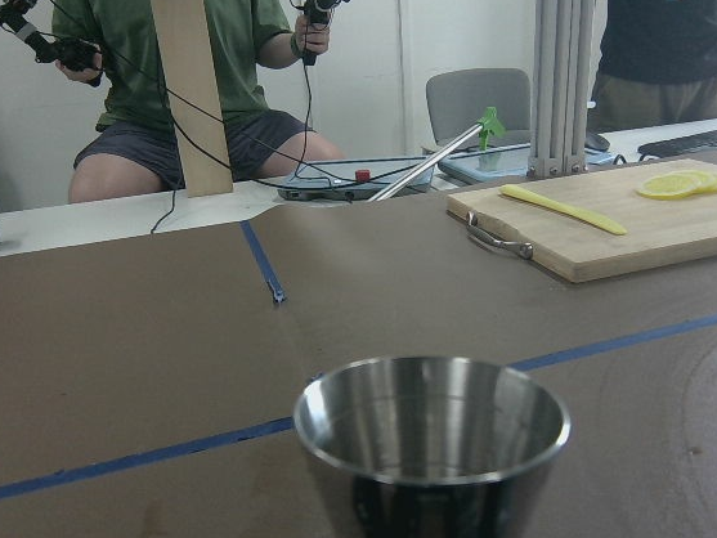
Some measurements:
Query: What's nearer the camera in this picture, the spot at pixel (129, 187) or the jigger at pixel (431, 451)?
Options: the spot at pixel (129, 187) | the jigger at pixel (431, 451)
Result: the jigger at pixel (431, 451)
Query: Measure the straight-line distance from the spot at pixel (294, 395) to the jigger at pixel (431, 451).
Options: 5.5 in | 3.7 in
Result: 5.5 in
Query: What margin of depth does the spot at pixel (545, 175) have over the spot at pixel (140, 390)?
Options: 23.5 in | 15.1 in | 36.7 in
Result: 15.1 in
